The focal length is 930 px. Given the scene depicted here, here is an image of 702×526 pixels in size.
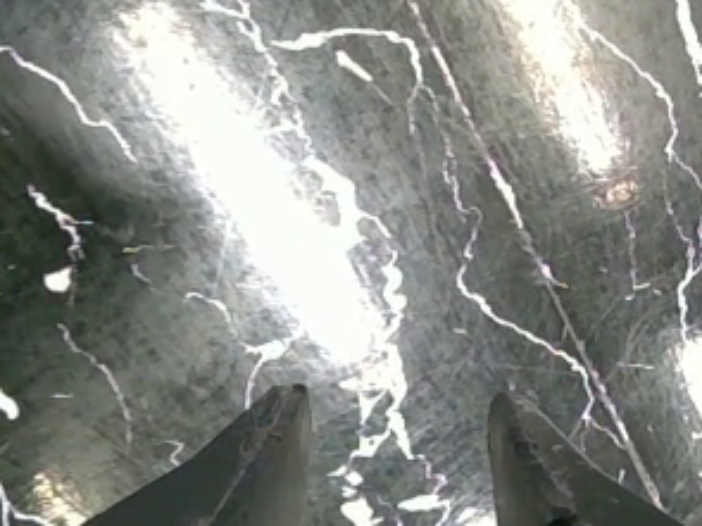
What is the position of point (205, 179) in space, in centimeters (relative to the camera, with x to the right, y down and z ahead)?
(-3.6, -2.1, 23.6)

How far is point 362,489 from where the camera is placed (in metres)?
0.272

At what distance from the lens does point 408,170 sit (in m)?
0.254

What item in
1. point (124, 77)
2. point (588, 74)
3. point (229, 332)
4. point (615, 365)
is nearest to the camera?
point (124, 77)

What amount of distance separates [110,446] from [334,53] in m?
0.116

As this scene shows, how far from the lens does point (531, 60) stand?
260 mm

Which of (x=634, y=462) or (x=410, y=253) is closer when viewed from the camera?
(x=410, y=253)

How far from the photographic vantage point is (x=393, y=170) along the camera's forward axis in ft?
0.830

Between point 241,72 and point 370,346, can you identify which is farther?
point 370,346

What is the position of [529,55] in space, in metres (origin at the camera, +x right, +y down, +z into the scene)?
(0.050, -0.058, 0.259)

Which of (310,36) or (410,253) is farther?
(410,253)

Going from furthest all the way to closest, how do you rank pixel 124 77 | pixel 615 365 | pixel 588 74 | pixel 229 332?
pixel 615 365, pixel 588 74, pixel 229 332, pixel 124 77

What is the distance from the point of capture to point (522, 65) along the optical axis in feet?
0.851

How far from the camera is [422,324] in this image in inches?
10.49

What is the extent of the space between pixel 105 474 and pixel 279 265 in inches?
2.79

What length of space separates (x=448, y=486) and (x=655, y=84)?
0.450 feet

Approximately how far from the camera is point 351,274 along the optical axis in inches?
10.04

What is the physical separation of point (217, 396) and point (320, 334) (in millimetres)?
32

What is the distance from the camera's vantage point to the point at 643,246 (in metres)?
0.288

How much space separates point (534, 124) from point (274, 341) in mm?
96

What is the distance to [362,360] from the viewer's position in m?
0.262

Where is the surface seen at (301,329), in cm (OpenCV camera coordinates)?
(-1.3, 1.8, 25.4)

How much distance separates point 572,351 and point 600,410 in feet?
0.083
